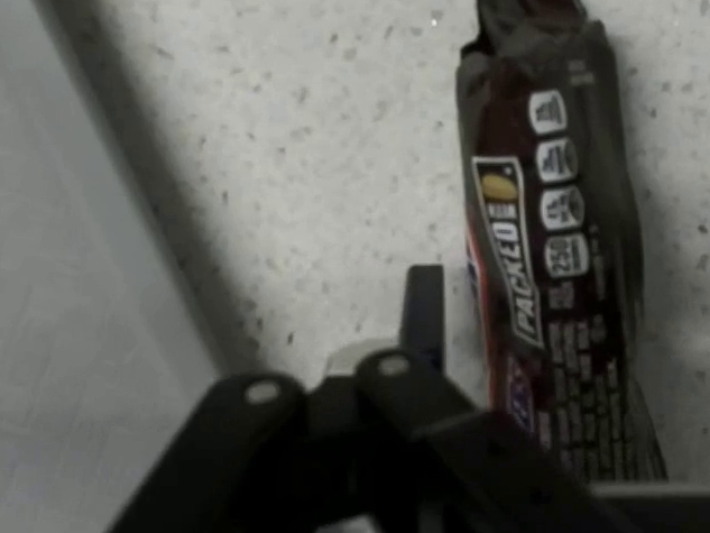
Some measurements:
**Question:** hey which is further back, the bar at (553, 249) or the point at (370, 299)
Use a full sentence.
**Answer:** Of the bar at (553, 249) and the point at (370, 299), the more distant from the viewpoint is the point at (370, 299).

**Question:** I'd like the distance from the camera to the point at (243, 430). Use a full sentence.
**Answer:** The point at (243, 430) lies at roughly 109 millimetres from the camera.

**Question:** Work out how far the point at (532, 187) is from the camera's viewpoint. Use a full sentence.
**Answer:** From the lens, the point at (532, 187) is about 140 millimetres away.

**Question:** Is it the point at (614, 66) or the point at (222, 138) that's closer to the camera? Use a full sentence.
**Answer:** Between the point at (222, 138) and the point at (614, 66), the nearer to the camera turns out to be the point at (614, 66).

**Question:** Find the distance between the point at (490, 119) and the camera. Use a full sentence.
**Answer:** The z-distance from the camera to the point at (490, 119) is 140 millimetres.

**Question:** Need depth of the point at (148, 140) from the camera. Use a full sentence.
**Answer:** In this image, the depth of the point at (148, 140) is roughly 177 millimetres.

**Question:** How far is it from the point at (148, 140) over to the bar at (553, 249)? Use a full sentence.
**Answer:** The Euclidean distance from the point at (148, 140) to the bar at (553, 249) measures 88 millimetres.

